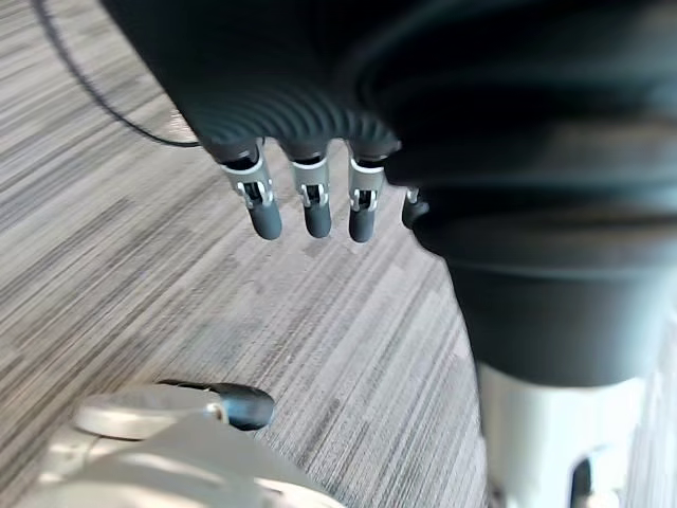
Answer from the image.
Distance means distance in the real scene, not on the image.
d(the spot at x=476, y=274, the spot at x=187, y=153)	28.3 inches
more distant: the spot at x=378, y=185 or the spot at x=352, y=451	The spot at x=352, y=451
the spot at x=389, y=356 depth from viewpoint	24.2 inches
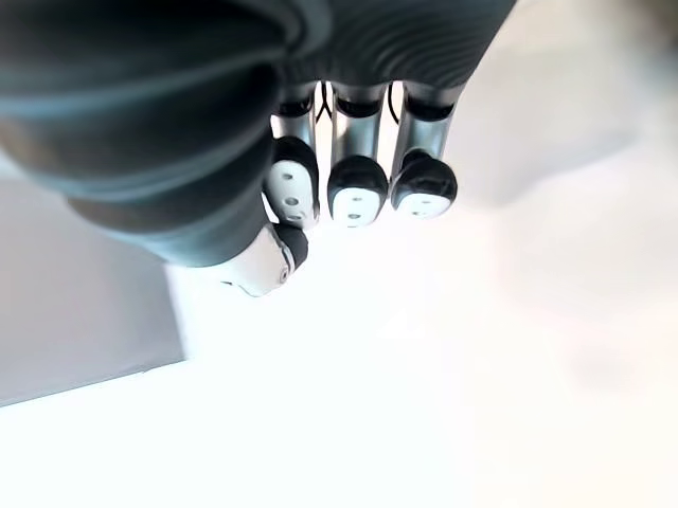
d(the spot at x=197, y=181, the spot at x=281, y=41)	1.1 inches
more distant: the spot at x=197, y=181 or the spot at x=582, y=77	The spot at x=582, y=77
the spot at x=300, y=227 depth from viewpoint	5.9 inches
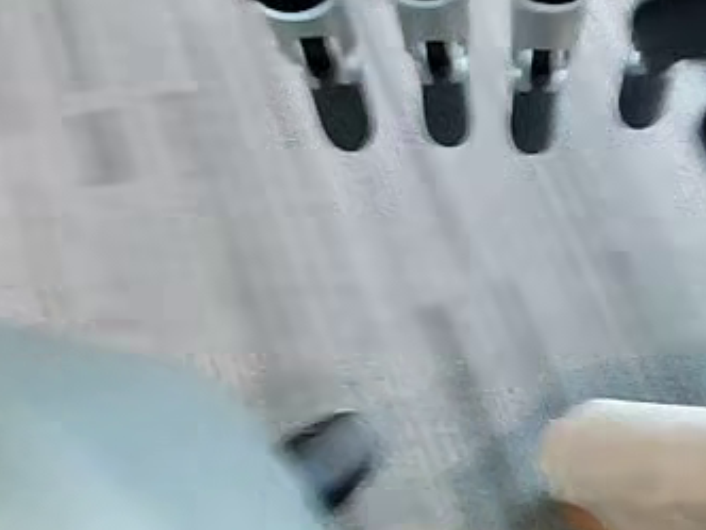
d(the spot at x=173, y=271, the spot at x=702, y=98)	21.3 inches
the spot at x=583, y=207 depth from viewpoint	23.0 inches
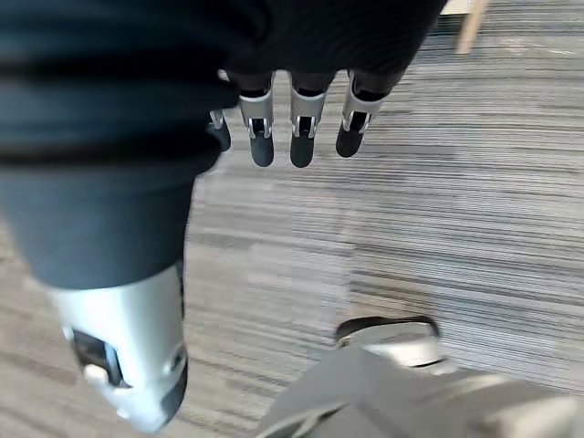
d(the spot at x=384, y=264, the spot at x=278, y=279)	8.2 inches
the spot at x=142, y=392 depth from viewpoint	2.9 inches
